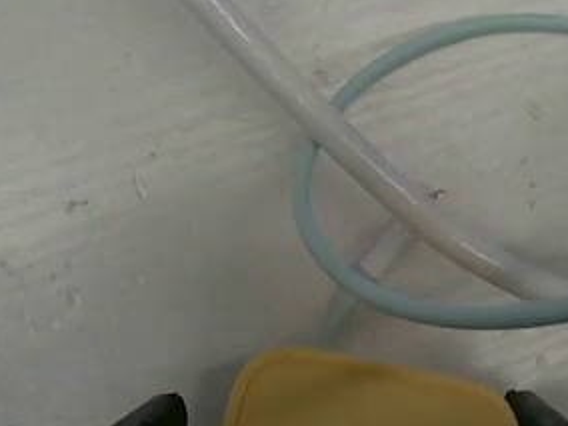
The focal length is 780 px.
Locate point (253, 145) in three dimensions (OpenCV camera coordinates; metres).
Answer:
(-0.006, -0.013, 0.160)

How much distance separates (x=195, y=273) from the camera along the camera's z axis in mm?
161

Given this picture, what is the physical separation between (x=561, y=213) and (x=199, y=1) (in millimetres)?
85

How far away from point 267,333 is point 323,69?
0.055m

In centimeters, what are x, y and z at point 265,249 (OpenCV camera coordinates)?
(-0.4, 0.8, 16.1)

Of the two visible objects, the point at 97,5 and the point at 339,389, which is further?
the point at 97,5

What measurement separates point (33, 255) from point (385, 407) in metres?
0.078

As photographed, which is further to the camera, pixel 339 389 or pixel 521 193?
pixel 521 193

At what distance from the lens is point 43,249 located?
0.161 meters

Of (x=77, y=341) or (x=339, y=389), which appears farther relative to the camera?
(x=77, y=341)

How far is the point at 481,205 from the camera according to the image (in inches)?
6.32

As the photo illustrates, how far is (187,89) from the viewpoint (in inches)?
6.31

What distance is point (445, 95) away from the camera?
160 millimetres

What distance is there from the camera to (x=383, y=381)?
12.9 cm

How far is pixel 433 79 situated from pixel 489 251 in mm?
38

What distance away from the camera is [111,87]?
160mm

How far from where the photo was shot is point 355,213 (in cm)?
16.1

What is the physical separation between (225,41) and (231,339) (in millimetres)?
60

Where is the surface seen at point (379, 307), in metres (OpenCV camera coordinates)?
(0.020, 0.020, 0.161)

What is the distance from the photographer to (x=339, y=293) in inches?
6.34
